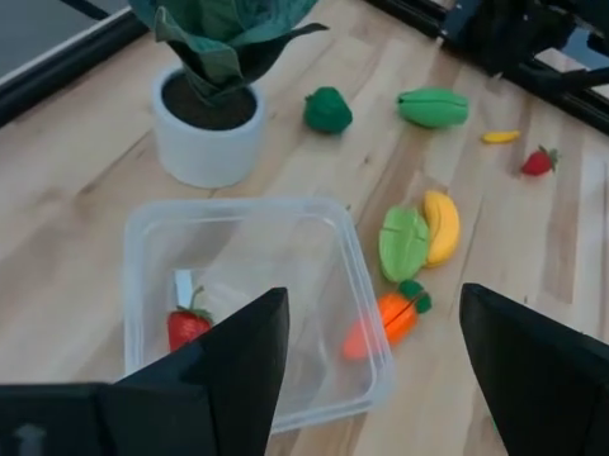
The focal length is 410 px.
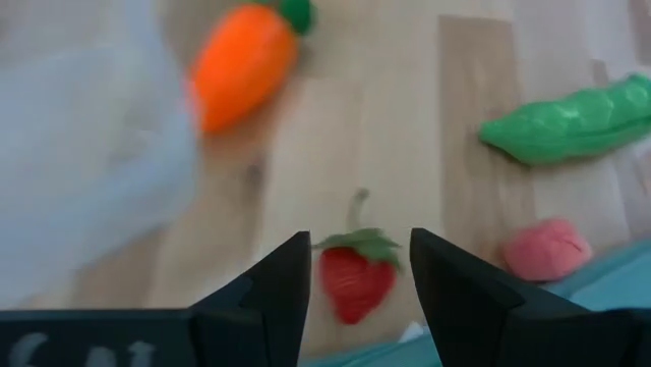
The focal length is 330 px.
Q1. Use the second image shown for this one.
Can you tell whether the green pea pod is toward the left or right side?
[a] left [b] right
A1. [b]

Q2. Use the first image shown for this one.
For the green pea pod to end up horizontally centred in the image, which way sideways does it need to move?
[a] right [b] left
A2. [b]

